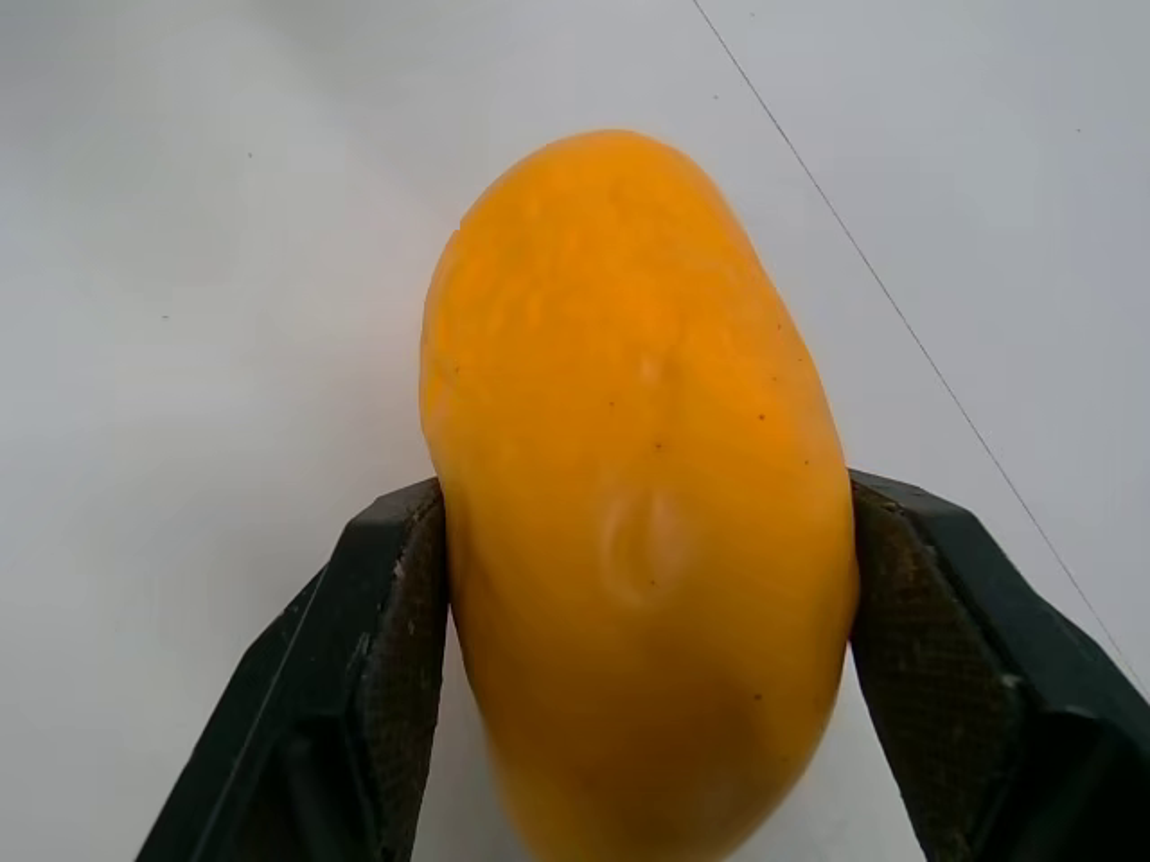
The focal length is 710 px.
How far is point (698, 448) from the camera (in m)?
0.069
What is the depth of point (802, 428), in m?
0.074
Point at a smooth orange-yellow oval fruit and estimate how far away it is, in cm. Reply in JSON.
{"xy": [629, 430], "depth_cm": 6.8}
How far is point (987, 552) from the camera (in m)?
0.068
